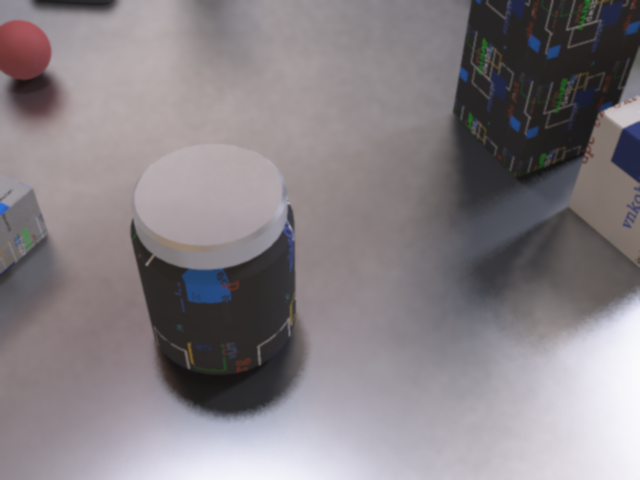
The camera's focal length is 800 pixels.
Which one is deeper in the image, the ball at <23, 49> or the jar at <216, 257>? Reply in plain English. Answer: The ball is farther.
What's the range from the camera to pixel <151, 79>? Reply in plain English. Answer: I'd say 22.4 inches.
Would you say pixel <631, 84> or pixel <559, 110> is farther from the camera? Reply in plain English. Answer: That's pixel <631, 84>.
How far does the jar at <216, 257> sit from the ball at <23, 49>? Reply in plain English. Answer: My estimate is 11.4 inches.
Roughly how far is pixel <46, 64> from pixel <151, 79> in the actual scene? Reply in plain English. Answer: Straight line: 2.8 inches.
